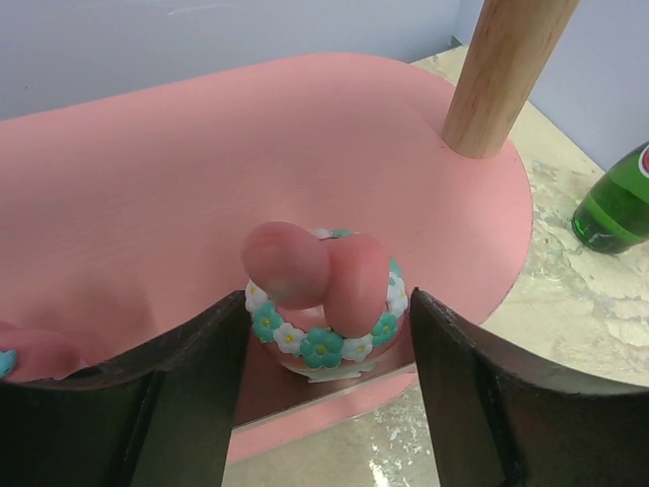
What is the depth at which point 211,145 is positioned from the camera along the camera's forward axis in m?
0.194

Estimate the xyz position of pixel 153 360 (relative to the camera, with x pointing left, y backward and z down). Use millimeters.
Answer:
(37, -82, 23)

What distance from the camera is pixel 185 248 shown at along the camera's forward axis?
0.166m

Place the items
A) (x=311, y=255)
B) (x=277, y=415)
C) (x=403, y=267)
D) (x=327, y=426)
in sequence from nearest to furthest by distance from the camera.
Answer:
(x=311, y=255), (x=277, y=415), (x=403, y=267), (x=327, y=426)

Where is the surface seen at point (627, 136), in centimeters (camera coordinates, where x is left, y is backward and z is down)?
(-30.1, -40.2, -11.6)

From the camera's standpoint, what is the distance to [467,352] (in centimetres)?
8.7

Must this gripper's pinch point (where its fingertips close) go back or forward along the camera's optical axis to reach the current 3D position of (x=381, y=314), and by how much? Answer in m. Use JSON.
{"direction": "back", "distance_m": 0.050}

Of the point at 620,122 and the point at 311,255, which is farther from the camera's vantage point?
the point at 620,122

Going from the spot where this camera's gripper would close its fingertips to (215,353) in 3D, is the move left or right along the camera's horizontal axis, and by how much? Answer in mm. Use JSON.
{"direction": "left", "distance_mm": 30}

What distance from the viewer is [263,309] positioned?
0.334 feet

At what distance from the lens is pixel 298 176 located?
0.185 metres

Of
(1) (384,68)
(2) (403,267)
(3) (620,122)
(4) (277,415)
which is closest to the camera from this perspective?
(4) (277,415)

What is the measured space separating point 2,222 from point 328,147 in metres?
0.148

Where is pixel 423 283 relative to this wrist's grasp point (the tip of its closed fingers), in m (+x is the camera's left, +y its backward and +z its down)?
(-0.038, -0.010, -0.004)

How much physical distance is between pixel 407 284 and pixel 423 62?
45.8 cm

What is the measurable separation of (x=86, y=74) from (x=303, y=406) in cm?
40.3

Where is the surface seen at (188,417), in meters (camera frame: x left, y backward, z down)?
(0.031, -0.086, 0.036)

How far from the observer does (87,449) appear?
0.184 feet

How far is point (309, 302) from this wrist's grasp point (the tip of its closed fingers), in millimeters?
56

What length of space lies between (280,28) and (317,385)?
422 millimetres

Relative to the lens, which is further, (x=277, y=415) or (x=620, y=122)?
(x=620, y=122)

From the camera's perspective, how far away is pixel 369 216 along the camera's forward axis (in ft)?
0.573

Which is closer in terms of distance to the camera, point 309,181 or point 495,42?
point 495,42

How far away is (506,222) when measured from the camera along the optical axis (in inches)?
6.83

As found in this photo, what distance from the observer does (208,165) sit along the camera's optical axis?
188 mm

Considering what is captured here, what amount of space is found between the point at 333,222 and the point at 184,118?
99mm

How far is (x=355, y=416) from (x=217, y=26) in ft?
1.297
